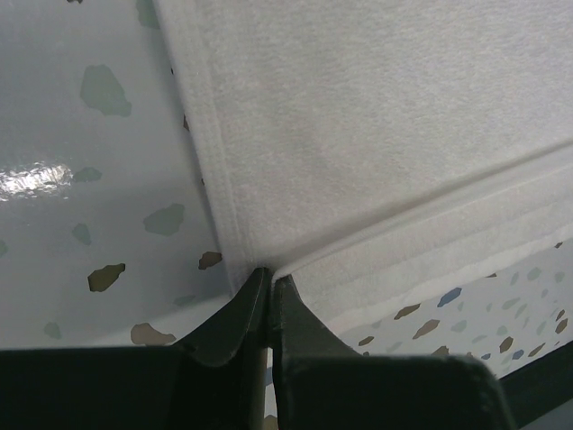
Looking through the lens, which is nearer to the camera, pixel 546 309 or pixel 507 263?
pixel 507 263

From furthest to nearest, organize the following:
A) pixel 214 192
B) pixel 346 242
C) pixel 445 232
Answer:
1. pixel 445 232
2. pixel 346 242
3. pixel 214 192

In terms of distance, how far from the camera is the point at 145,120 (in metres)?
0.110

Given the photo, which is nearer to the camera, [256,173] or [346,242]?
[256,173]

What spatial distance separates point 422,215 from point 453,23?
0.272ft

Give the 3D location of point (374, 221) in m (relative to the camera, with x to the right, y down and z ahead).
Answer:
(0.041, 0.003, 0.163)

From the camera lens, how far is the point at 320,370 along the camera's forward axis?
0.104 ft

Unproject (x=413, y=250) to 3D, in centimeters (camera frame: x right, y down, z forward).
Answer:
(6.6, 1.8, 18.1)

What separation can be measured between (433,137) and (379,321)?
10.8 cm

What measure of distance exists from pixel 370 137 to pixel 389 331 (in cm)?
12.6

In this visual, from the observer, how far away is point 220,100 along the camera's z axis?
0.115m

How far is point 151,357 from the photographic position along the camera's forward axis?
0.107ft

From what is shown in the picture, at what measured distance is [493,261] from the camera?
0.705 feet

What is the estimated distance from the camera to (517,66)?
0.154 metres

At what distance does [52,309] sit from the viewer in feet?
0.418

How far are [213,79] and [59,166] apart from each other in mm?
54

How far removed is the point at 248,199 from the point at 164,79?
50mm

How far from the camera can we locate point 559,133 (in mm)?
183

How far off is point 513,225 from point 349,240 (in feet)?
0.372

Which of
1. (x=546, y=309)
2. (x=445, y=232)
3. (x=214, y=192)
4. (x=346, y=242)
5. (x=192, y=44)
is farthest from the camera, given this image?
(x=546, y=309)

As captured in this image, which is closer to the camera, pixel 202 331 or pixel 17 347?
pixel 202 331

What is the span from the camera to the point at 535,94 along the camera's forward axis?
0.540 ft

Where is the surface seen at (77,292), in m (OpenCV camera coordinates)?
(-0.076, 0.028, 0.128)
